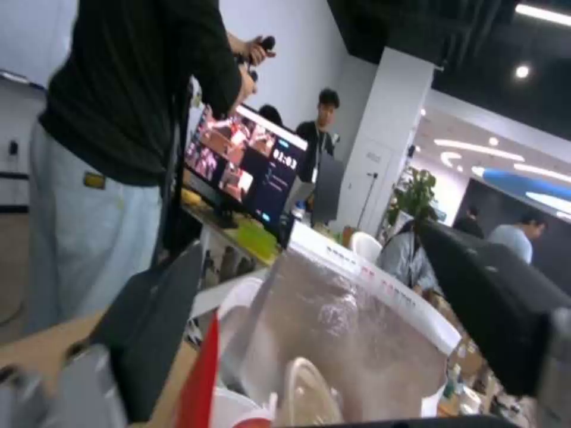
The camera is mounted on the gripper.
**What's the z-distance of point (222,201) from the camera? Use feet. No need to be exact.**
5

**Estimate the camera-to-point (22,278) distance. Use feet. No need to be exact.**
6

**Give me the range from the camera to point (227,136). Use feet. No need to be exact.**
5

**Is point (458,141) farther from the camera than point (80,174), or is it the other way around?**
point (458,141)

